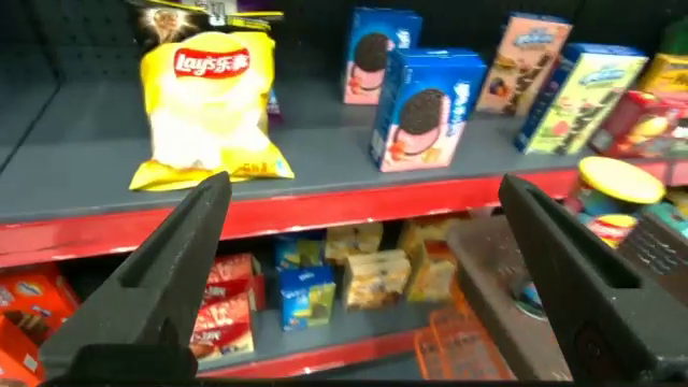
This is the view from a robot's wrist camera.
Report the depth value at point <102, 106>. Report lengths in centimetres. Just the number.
48.5
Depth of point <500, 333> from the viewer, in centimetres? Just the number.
37.1
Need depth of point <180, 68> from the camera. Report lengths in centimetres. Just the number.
36.6
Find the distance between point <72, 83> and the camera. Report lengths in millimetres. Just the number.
530
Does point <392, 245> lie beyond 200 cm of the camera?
No
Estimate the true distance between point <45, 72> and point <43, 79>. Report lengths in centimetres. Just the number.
1.7
